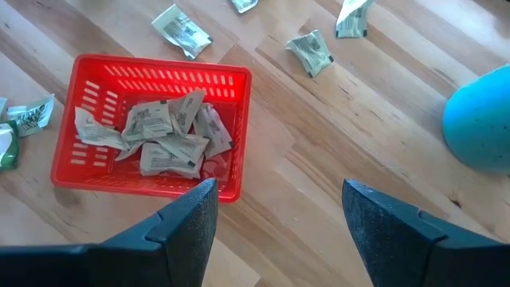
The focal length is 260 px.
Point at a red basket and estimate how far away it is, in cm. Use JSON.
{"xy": [115, 82], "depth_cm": 25.5}
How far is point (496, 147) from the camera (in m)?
0.22
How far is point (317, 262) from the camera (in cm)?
25.5
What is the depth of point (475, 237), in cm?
6.0
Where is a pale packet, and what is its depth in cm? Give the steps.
Pixel: (149, 123)
Edge pixels: (126, 124), (169, 117)
Span in the image = √((169 - 126)² + (124 - 117)²) = 44 px
Real span ≈ 4.4 cm
Distance = focal length × real span / span in the image = 260 × 4.4 / 44 = 26.0 cm
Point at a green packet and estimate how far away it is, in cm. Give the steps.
Pixel: (9, 136)
Edge pixels: (9, 120), (9, 168)
Span in the image = 168 - 120 = 48 px
Real span ≈ 4.9 cm
Distance = focal length × real span / span in the image = 260 × 4.9 / 48 = 26.5 cm
